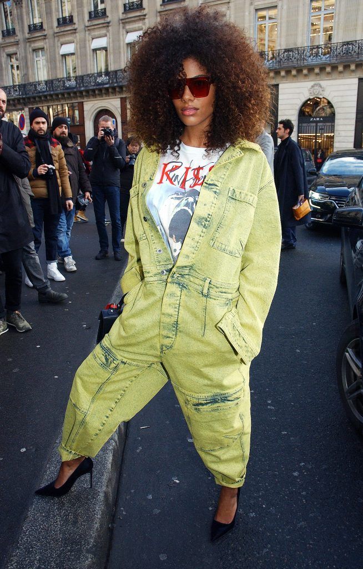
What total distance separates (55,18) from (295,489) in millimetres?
39927

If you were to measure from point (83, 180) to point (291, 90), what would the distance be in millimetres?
24440

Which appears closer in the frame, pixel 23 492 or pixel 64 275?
pixel 23 492

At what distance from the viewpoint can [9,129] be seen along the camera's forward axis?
400 centimetres

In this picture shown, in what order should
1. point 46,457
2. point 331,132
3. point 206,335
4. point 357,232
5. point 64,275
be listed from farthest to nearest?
1. point 331,132
2. point 64,275
3. point 357,232
4. point 46,457
5. point 206,335

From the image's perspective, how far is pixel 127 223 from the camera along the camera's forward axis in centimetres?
197

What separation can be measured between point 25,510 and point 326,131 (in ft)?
94.8

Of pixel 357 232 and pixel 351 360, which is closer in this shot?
pixel 351 360

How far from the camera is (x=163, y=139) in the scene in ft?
6.27

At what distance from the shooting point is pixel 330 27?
2580 cm

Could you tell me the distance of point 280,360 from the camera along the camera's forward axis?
12.4 feet

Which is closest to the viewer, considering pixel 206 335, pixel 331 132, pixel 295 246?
pixel 206 335

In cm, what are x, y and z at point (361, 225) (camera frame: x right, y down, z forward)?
(129, -42, 329)

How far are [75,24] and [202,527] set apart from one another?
3830 centimetres

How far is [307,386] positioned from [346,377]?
0.47m

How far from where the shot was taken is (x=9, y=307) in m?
4.37

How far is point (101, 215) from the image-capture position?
7.04 m

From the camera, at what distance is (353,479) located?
2406 millimetres

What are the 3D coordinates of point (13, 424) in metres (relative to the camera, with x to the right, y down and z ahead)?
(-1.06, 0.88, 2.88)

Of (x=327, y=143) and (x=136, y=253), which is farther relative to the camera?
(x=327, y=143)

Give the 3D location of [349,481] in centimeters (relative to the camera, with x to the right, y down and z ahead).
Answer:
(88, 103, 239)

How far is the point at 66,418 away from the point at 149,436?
1.02 meters

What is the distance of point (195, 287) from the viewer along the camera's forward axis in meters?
1.64
